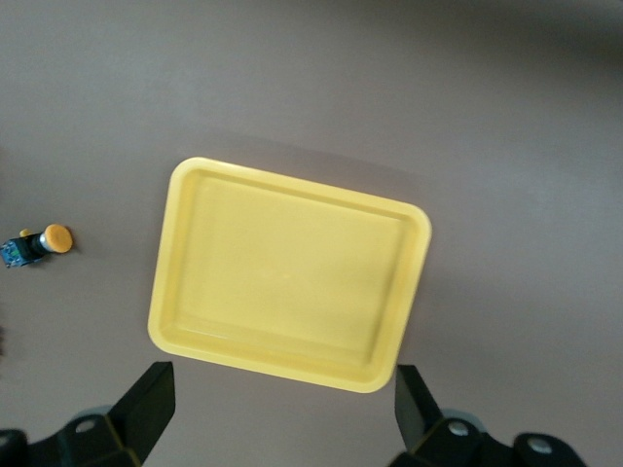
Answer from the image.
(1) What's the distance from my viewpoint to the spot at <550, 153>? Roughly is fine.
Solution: 49 cm
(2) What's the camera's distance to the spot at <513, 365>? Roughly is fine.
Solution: 53 cm
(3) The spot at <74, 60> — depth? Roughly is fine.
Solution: 47 cm
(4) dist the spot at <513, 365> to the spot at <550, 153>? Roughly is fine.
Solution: 30 cm
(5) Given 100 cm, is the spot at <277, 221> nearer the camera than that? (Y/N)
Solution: Y
